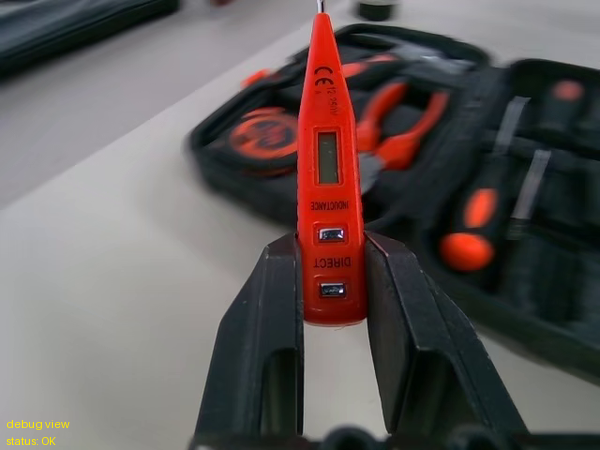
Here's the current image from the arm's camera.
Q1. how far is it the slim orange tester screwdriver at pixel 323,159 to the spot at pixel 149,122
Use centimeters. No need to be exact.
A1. 22 centimetres

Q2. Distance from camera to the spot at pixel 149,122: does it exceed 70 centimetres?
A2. no

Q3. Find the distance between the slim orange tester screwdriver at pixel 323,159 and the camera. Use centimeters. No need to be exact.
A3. 10 centimetres

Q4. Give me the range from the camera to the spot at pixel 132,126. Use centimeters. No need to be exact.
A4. 28 centimetres

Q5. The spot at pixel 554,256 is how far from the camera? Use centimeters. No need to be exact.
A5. 17 centimetres

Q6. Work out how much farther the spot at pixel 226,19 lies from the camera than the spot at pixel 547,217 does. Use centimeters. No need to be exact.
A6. 23 centimetres

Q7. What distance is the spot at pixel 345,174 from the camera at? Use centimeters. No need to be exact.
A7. 10 centimetres

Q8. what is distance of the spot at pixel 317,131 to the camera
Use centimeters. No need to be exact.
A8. 10 centimetres

